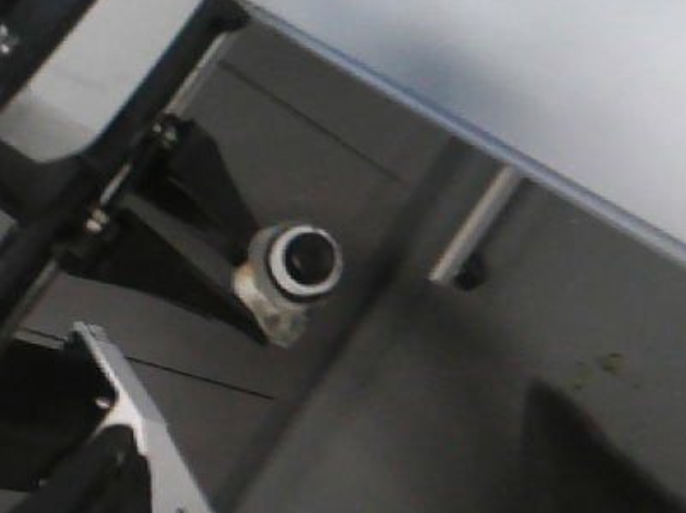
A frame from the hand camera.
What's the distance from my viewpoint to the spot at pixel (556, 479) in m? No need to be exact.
0.1 m
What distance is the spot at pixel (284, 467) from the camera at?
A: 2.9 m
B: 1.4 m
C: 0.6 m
B: 1.4 m
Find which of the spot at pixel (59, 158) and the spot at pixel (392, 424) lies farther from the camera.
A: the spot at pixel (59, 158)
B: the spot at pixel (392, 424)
B: the spot at pixel (392, 424)
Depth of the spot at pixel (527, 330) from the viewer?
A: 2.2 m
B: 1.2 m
B: 1.2 m
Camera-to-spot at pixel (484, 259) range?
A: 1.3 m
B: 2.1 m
A: 1.3 m
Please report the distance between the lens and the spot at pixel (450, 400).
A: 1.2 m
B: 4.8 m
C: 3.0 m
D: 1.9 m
A: 1.2 m
